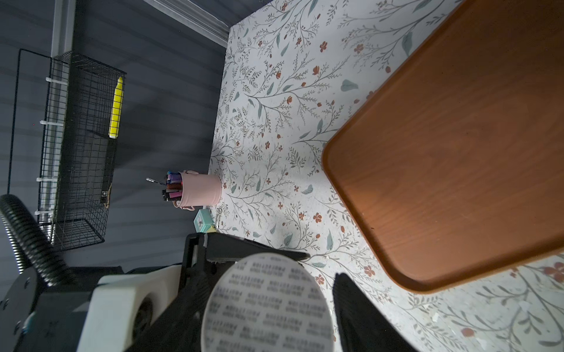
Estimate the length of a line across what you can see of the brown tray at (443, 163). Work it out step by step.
Physical size ≈ 28.0 cm
Edge pixels: (443, 24), (443, 288)
Size in pixels = 288 - 24 = 264 px
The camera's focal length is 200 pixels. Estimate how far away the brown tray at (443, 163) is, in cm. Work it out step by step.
Depth = focal length * physical size / size in pixels = 200 * 28.0 / 264 = 21.2 cm
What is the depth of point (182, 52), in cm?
61.4
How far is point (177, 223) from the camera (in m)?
0.699
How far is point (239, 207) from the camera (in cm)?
53.0
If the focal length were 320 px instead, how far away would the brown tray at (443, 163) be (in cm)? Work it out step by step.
Depth = focal length * physical size / size in pixels = 320 * 28.0 / 264 = 33.9 cm
